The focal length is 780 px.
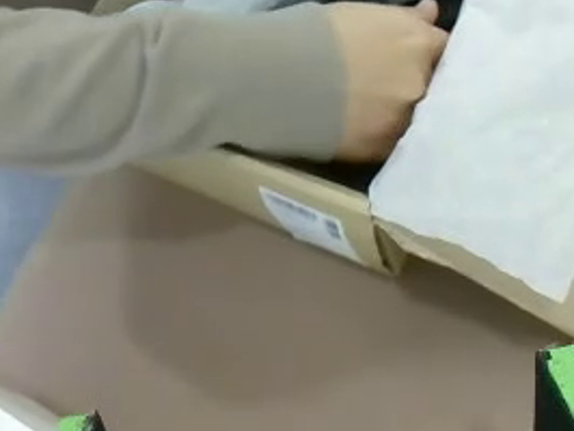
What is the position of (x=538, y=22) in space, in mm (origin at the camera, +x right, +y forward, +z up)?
(135, 395, 101)

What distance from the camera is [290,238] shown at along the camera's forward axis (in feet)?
1.646

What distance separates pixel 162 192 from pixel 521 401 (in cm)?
27.2

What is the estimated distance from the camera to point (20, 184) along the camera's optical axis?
169.7cm

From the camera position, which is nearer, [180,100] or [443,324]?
[180,100]

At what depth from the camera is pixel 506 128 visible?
378 mm

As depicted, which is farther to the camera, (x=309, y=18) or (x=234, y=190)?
(x=234, y=190)

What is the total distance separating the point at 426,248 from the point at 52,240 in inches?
11.14

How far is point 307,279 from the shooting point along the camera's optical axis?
49.1cm

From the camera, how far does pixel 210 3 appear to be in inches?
17.83

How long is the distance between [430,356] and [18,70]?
284 mm

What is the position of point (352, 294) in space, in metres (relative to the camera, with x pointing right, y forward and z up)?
(0.041, 0.481, -0.049)

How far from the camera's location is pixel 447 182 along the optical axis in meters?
0.371

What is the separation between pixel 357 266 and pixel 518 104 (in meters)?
0.155

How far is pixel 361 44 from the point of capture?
37.9cm

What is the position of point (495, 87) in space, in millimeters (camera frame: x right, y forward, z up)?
(106, 383, 64)

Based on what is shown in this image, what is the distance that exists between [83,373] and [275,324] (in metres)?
0.134

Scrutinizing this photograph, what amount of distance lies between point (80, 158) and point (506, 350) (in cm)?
26.6

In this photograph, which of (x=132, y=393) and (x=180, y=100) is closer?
(x=180, y=100)

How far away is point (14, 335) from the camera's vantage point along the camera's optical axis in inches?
20.62

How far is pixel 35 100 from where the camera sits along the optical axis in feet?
1.144
